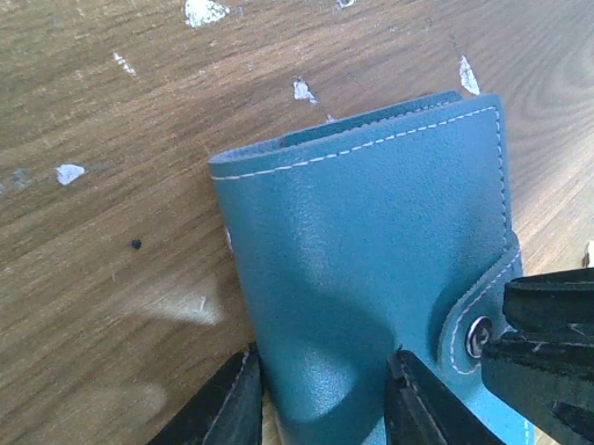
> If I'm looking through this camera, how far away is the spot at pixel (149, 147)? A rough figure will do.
Its depth is about 84 mm.
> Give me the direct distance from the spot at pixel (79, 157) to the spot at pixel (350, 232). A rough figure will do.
Close to 49 mm.
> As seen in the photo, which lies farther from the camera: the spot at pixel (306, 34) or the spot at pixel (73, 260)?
Farther: the spot at pixel (306, 34)
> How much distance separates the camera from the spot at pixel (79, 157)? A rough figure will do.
About 78 mm from the camera.
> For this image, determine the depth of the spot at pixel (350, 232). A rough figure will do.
The spot at pixel (350, 232) sits about 84 mm away.
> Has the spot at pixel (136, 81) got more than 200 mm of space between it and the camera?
nope
